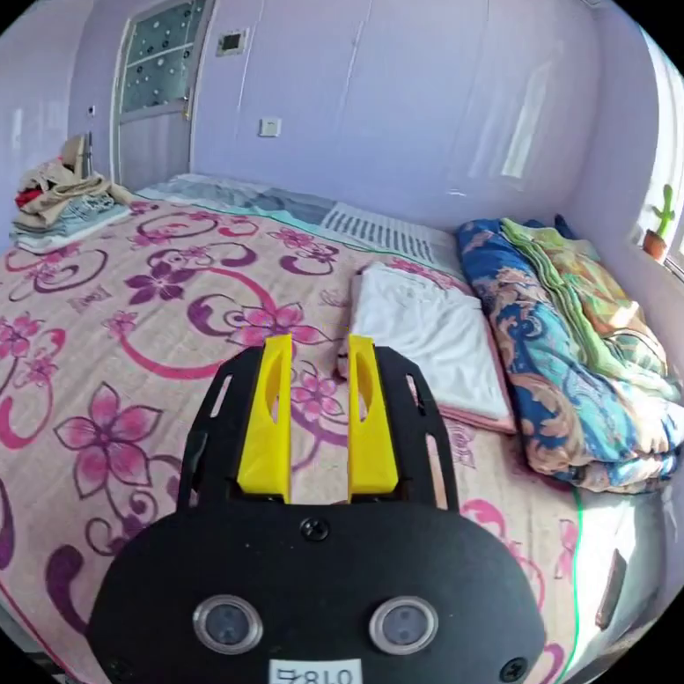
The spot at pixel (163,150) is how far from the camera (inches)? 43.1 in.
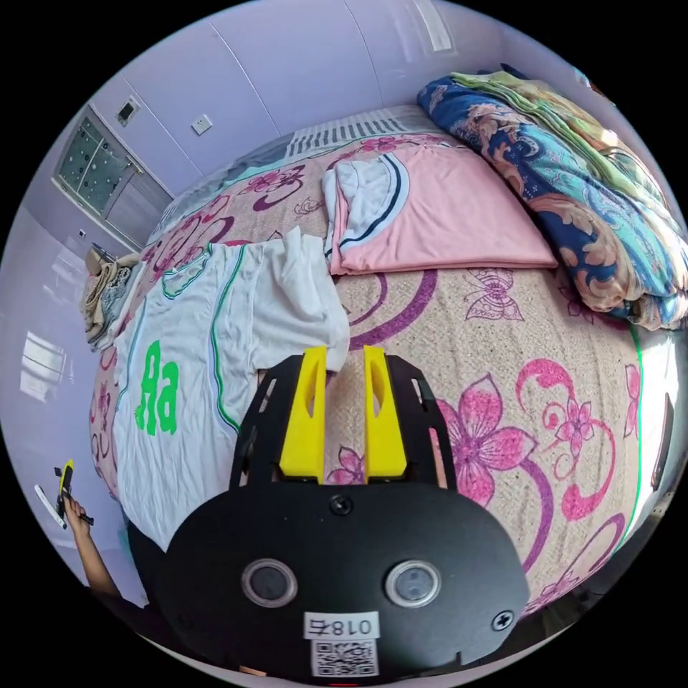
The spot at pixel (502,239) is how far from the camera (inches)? 7.6 in.
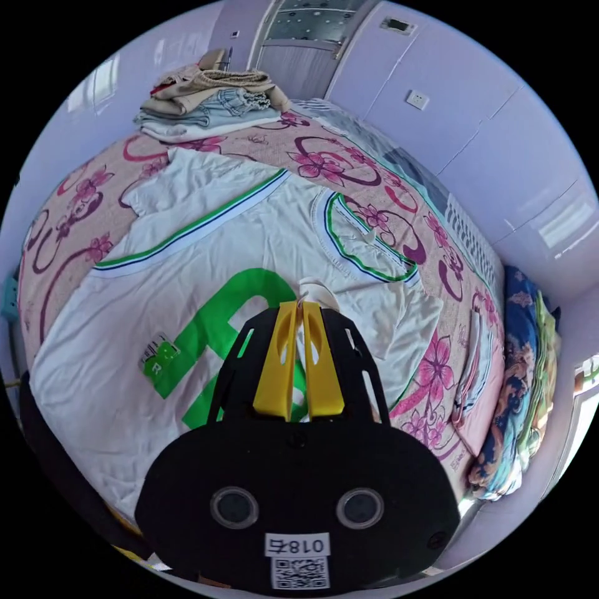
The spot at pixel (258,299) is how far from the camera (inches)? 8.2 in.
